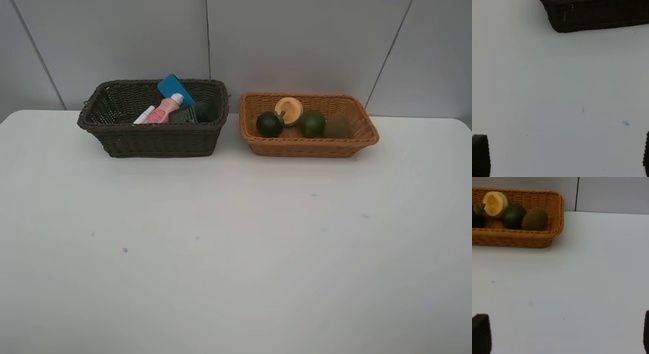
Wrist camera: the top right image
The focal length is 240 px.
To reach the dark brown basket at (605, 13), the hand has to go right.
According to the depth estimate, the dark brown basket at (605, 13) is 50cm from the camera.
